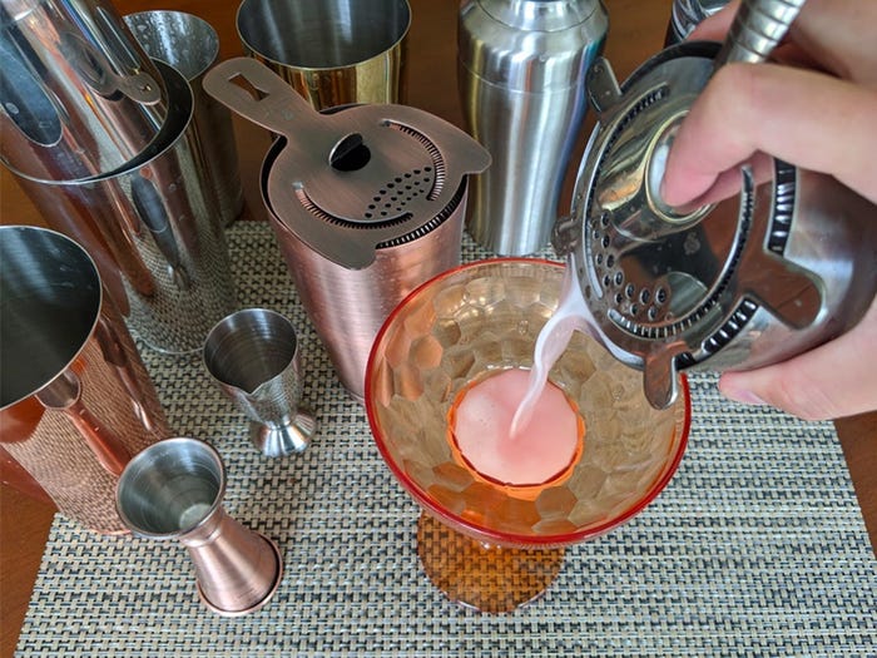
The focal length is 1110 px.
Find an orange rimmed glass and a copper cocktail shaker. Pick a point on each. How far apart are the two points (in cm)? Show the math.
Orange rimmed glass: at (471, 504), depth ≈ 41.4 cm
Copper cocktail shaker: at (355, 203), depth ≈ 43.1 cm
Difference across the image ≈ 12.2 cm
Depth difference = 43.1 − 41.4 = 1.7 cm
Straight-line distance = √(difference across the image² + depth difference²) = √(12.2² + 1.7²) = 12.3 cm
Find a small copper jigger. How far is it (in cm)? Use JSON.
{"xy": [199, 523], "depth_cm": 40.1}
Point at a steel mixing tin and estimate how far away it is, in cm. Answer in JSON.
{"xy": [709, 251], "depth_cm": 32.8}
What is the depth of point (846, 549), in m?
0.46
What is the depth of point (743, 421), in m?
0.50
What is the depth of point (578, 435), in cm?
45.1
